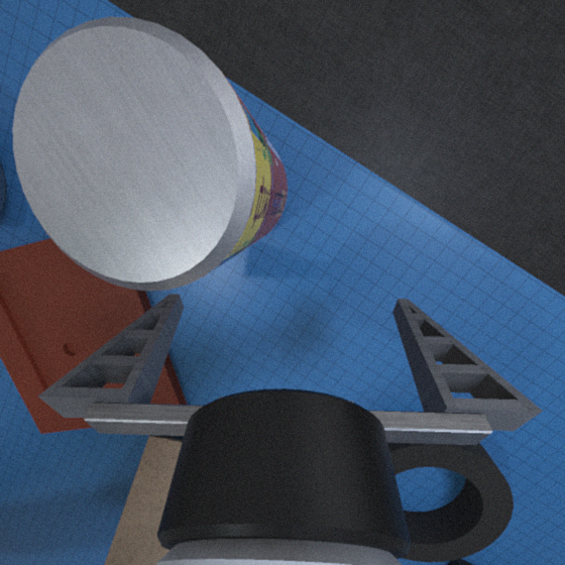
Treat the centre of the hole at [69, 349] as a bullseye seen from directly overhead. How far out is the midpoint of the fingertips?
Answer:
18.8 centimetres
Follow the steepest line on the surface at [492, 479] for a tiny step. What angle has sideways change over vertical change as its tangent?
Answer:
90 degrees
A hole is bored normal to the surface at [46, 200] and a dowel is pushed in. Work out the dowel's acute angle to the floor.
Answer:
90 degrees
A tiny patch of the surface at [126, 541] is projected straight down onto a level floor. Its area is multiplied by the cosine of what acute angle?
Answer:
44 degrees
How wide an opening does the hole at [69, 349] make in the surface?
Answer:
1.2 centimetres
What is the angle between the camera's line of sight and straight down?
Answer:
17 degrees
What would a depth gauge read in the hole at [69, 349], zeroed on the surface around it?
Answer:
0.4 centimetres
